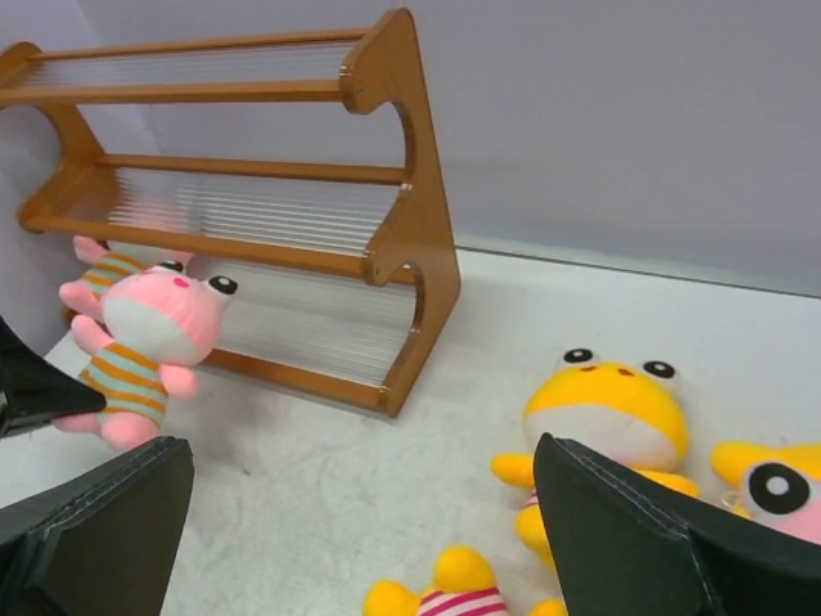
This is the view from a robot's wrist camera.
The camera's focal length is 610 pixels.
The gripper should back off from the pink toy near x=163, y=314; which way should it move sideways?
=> right
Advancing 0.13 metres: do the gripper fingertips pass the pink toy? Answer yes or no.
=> No.
